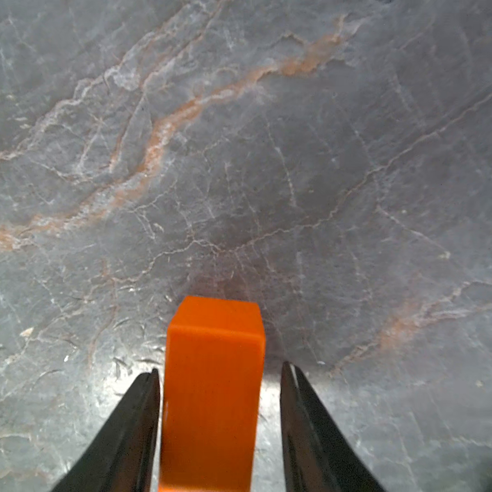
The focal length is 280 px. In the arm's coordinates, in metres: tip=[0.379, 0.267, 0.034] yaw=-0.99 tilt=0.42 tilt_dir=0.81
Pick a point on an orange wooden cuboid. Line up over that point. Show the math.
Orange wooden cuboid: pixel (213, 340)
Where the gripper would land: (226, 398)
Gap right in the image ≈ -0.003 m
Gap up in the image ≈ 0.024 m
Image right, in the arm's axes = (cos(yaw), sin(yaw)) = (cos(-0.99), sin(-0.99)) = (0.549, -0.836)
Image up, in the arm's axes = (-sin(yaw), cos(yaw)) = (0.836, 0.549)
Move = gap right * image right + gap up * image up = -0.003 * (0.549, -0.836) + 0.024 * (0.836, 0.549) = (0.018, 0.016) m
Target = tip + move = (0.379, 0.267) + (0.018, 0.016) = (0.397, 0.283) m
Distance to move = sqrt(0.018^2 + 0.016^2) = 0.024 m
Already lined up (within 0.02 m)? 0.024 >= 0.02, so no
